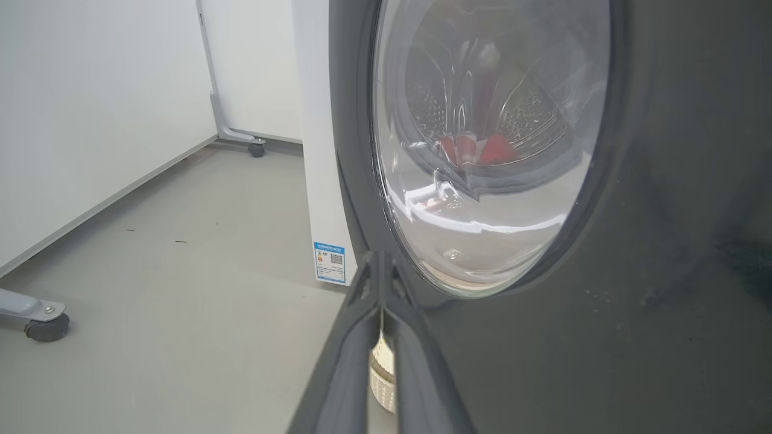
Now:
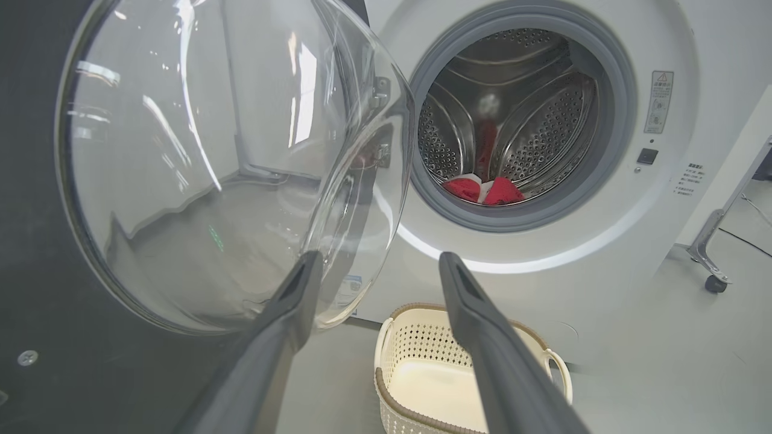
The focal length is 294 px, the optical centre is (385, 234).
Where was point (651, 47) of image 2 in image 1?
out of view
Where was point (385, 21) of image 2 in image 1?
out of view
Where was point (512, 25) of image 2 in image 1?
out of view
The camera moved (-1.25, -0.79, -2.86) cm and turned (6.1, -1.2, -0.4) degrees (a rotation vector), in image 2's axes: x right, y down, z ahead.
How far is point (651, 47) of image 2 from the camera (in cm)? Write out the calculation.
In image 1: out of view, so can't triangulate
Depth by eye ≈ 33.0 cm
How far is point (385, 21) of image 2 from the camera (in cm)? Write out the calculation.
In image 1: out of view, so can't triangulate
Depth by eye ≈ 37.1 cm
